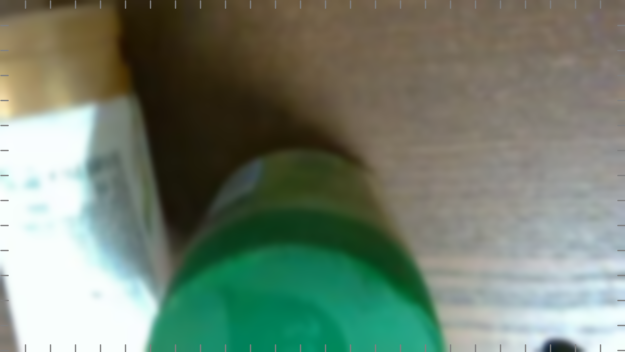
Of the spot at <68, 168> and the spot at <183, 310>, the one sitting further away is the spot at <68, 168>.
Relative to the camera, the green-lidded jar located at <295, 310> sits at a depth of 12 centimetres.
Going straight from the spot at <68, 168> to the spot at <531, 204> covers 15 centimetres.
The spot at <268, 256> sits 12 centimetres from the camera.
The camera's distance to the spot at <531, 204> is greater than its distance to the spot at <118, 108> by 4 centimetres.
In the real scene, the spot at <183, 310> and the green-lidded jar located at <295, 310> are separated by 2 centimetres, point to point.
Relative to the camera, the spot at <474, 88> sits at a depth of 19 centimetres.
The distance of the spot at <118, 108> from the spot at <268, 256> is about 7 centimetres.
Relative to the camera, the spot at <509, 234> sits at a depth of 21 centimetres.
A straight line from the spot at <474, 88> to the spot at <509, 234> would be 5 centimetres long.
